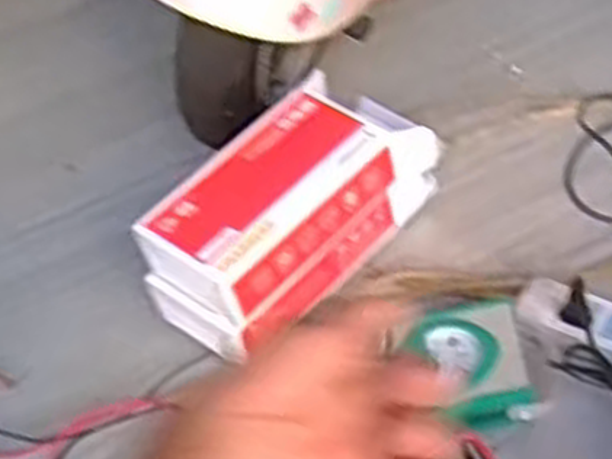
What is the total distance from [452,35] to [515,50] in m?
0.076

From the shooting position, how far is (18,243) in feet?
3.984

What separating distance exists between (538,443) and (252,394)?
2.084 feet

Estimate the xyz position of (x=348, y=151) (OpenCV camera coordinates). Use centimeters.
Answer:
(4.0, -6.8, 101.6)

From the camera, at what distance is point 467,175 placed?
1149 millimetres

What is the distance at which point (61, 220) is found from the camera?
1.226 m

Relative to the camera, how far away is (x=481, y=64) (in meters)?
1.259

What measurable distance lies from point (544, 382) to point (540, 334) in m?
0.045

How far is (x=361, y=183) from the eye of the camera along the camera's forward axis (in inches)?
40.56

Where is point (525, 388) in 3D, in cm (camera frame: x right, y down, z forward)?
(17.8, 12.9, 89.6)

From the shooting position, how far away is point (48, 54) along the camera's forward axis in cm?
140.9

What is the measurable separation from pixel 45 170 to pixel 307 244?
1.295ft

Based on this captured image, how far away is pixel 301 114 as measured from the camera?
3.465 ft

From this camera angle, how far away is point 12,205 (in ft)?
4.141

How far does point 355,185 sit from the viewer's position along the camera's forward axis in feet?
3.358

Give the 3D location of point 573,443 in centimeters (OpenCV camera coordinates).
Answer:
(21.8, 17.5, 89.0)
